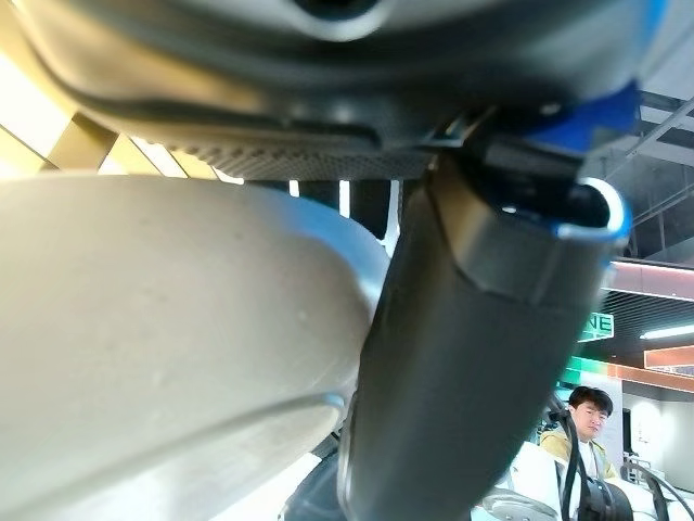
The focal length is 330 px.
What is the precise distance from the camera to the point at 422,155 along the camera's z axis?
6.1 centimetres

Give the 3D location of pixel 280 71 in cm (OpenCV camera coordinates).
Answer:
(-1.1, -2.8, 4.6)

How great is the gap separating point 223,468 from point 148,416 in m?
0.041

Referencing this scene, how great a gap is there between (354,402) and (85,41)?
0.284ft

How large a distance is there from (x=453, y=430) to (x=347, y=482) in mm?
42

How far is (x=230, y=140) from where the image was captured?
0.191 ft

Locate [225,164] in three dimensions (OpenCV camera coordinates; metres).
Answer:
(-0.029, -0.023, 0.070)

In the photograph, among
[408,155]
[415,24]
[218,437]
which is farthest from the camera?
[218,437]

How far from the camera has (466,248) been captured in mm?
49

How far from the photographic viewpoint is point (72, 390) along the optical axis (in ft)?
0.220

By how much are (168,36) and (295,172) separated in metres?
0.035

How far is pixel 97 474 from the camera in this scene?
7.6 centimetres

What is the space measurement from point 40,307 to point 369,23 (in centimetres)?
7.8

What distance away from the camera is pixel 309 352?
0.308ft

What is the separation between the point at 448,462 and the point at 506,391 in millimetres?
21

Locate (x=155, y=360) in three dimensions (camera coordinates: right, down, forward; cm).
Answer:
(-4.6, 1.9, 7.4)

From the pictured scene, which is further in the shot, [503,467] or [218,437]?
[218,437]

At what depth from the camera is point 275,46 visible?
0.142ft

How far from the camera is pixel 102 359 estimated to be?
69mm

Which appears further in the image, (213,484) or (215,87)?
(213,484)

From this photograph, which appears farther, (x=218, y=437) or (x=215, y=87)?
(x=218, y=437)

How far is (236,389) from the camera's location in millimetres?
85

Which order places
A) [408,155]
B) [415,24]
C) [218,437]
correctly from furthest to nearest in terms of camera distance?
[218,437]
[408,155]
[415,24]
